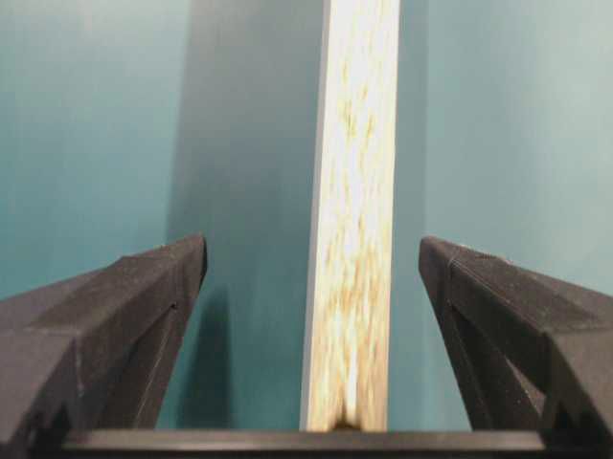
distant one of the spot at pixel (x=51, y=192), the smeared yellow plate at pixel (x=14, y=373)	no smeared yellow plate in view
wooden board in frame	true
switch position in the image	no switch in view
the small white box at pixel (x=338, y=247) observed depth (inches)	small white box not found
